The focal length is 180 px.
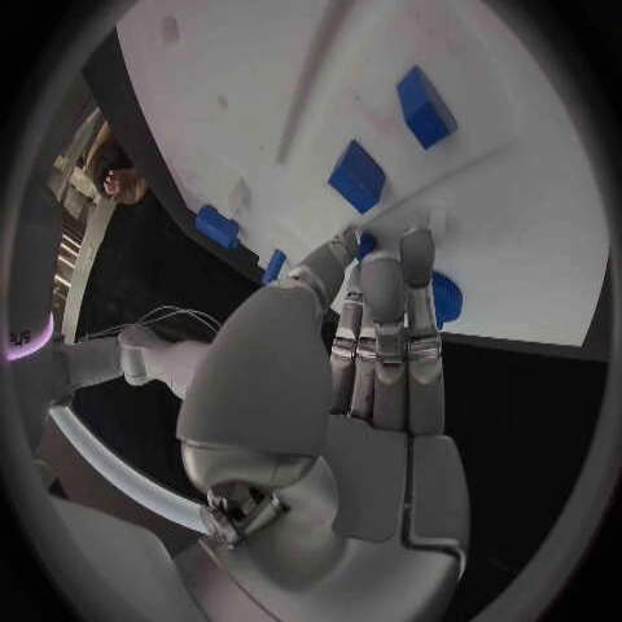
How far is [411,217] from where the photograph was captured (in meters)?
0.087

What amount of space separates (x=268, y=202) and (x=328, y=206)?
0.213ft

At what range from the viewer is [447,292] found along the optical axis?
11.2 cm

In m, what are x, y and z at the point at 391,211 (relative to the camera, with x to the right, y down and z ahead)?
(0.047, -0.048, 0.092)

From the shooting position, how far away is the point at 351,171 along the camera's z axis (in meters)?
0.062

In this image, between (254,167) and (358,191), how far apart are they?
3.56 inches

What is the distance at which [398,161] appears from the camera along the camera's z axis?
0.061 metres

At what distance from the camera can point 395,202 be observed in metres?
0.081

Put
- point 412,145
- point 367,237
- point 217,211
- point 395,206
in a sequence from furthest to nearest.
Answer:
point 217,211 > point 367,237 > point 395,206 > point 412,145

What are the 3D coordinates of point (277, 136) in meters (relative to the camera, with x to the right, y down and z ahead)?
(-0.019, -0.076, 0.076)

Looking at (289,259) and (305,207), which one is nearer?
(305,207)

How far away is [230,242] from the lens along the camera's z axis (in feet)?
0.750

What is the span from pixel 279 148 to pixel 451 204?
0.313 feet

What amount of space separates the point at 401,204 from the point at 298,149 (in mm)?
63

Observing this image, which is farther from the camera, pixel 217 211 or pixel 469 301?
pixel 217 211

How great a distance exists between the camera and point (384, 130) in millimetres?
53

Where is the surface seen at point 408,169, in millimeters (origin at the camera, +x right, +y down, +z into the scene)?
(43, -51, 61)

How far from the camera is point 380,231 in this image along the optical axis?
11.2 centimetres

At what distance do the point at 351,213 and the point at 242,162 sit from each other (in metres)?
0.088

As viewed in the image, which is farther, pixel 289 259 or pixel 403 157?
pixel 289 259

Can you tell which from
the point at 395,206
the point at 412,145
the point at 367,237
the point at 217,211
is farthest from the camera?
the point at 217,211

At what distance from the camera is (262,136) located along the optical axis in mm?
79

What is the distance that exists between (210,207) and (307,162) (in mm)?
188
